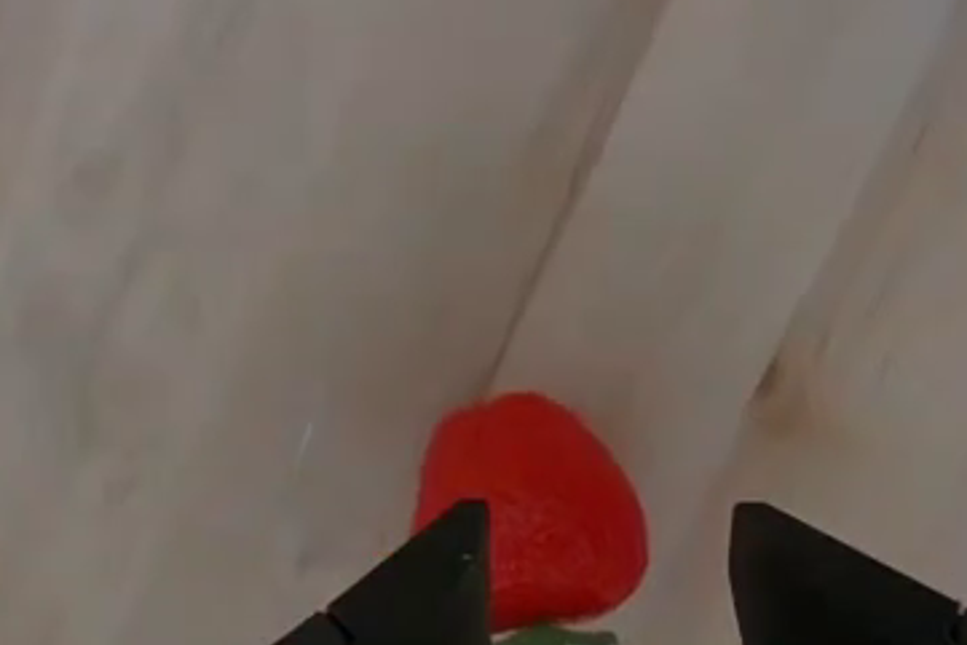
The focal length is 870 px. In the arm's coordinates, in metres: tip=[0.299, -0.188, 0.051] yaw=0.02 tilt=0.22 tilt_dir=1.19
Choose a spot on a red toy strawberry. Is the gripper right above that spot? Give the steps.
Red toy strawberry: pixel (518, 456)
Spot straight below the gripper: (578, 484)
Error right in the image ≈ -0.010 m
Error up in the image ≈ 0.004 m
Image right, in the arm's axes = (cos(yaw), sin(yaw)) = (cos(0.02), sin(0.02)) = (1.000, 0.020)
Image up, in the arm's axes = (-sin(yaw), cos(yaw)) = (-0.020, 1.000)
Move = error right · image right + error up · image up = -0.010 · (1.000, 0.020) + 0.004 · (-0.020, 1.000) = (-0.010, 0.004) m
Goal = tip + move = (0.299, -0.188) + (-0.010, 0.004) = (0.289, -0.184) m
Length of the move = √((-0.010)² + 0.004²) = 0.011 m
Lined up (within 0.02 m)? 0.011 < 0.02, so yes
